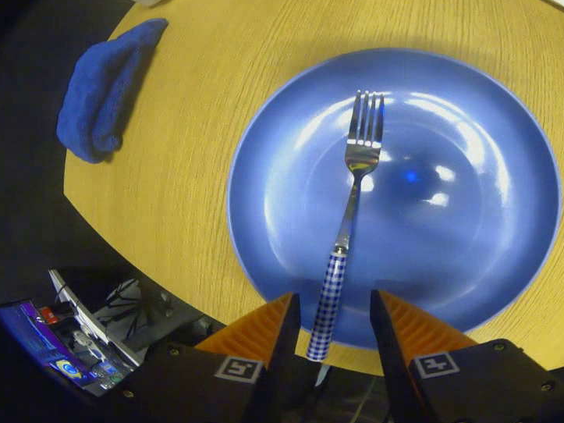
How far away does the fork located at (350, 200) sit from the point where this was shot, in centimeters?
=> 14.9
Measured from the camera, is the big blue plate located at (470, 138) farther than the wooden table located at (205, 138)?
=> Nope.
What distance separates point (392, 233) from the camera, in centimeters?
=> 14.7
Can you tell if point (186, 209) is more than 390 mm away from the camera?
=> Nope.
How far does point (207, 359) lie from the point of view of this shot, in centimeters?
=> 7.3
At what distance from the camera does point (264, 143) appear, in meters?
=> 0.157
